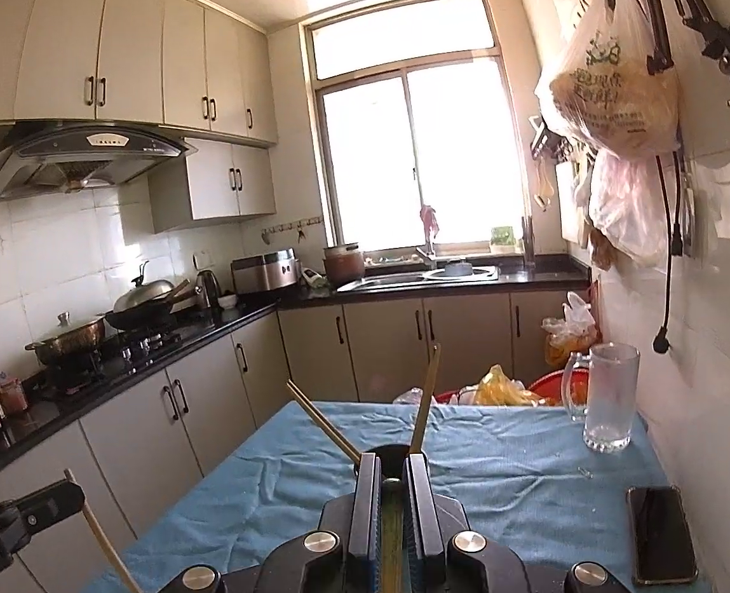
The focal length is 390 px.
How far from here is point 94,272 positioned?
1458mm

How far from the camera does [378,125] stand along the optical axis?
2.21 meters

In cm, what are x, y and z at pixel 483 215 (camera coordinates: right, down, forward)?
(65.0, -46.8, 209.3)

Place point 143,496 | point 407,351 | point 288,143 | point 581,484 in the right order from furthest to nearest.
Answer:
point 288,143, point 407,351, point 143,496, point 581,484

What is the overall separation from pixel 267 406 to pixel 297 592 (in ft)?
5.93

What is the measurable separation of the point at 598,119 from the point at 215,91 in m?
1.84

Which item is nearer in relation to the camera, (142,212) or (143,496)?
(143,496)

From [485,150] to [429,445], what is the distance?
1.87m

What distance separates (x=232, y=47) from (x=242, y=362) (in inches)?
70.19

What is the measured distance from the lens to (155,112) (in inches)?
53.75

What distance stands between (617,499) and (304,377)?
1697 millimetres

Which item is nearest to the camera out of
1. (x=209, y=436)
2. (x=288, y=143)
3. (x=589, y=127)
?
(x=589, y=127)

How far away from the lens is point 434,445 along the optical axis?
23.04 inches

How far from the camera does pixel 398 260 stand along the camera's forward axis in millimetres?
2265

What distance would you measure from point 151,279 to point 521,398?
176.6 centimetres

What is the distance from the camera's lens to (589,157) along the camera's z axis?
0.83 meters

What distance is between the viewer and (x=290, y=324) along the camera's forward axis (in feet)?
6.19

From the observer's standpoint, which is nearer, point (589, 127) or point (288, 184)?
point (589, 127)

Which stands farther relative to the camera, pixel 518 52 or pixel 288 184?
pixel 288 184

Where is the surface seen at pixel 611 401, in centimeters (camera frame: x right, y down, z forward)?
(35.9, 13.9, 47.0)

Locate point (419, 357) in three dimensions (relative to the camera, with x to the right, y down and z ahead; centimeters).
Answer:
(24.1, 26.7, 169.7)

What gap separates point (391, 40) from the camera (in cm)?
205.1

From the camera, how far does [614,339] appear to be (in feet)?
3.41
